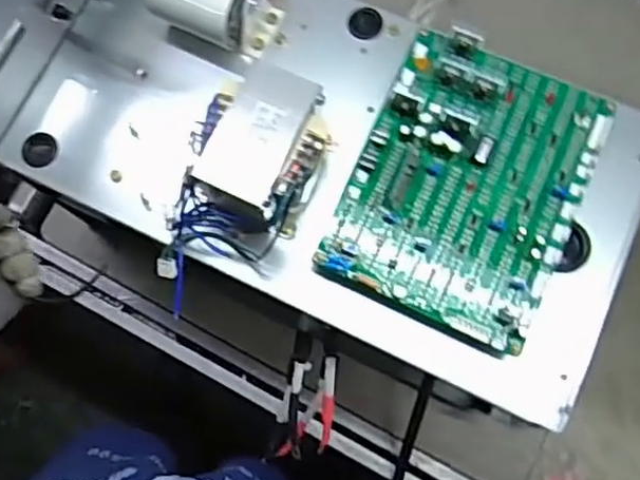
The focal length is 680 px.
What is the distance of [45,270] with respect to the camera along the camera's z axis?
77.1 cm

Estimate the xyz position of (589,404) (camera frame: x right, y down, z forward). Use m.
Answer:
(0.275, 0.166, 0.739)

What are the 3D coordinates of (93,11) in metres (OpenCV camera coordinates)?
(-0.200, -0.203, 0.568)

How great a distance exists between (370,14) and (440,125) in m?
0.132

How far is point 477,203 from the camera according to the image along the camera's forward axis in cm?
51.1

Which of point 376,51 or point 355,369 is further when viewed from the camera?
point 355,369

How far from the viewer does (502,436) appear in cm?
74.6

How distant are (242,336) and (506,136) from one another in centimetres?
36.6

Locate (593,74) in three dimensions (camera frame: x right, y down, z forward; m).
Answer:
(0.332, -0.206, 0.839)

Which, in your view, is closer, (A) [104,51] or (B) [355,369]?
(A) [104,51]

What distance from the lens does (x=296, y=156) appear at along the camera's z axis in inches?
18.26

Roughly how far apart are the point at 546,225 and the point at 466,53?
0.143 meters

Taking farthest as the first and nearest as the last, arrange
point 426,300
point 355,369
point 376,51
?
1. point 355,369
2. point 376,51
3. point 426,300

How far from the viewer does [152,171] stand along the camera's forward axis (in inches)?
22.82

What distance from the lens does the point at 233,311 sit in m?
0.743

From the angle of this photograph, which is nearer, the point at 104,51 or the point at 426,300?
the point at 426,300

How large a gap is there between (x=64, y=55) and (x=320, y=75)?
0.731ft

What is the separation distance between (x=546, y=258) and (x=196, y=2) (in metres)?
0.316

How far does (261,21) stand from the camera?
1.810ft

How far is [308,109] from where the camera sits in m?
0.460

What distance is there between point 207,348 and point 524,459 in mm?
349

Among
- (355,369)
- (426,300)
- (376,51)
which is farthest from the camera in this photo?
(355,369)

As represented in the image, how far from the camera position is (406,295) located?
49.6 cm
